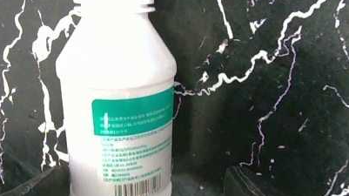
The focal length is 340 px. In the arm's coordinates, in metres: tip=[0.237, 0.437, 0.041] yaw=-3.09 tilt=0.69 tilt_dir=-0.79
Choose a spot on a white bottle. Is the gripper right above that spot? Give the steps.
White bottle: pixel (119, 123)
Going straight down, the gripper lands at: (146, 172)
Gap right in the image ≈ 0.002 m
Gap up in the image ≈ 0.030 m
Image right, in the arm's axes = (cos(yaw), sin(yaw)) = (cos(-3.09), sin(-3.09)) = (-0.999, -0.052)
Image up, in the arm's axes = (-sin(yaw), cos(yaw)) = (0.052, -0.999)
Move = gap right * image right + gap up * image up = 0.002 * (-0.999, -0.052) + 0.030 * (0.052, -0.999) = (0.000, -0.030) m
Goal = tip + move = (0.237, 0.437) + (0.000, -0.030) = (0.237, 0.407) m
Length of the move = sqrt(0.000^2 + (-0.030)^2) = 0.030 m
Lined up (within 0.02 m)? 0.030 >= 0.02, so no
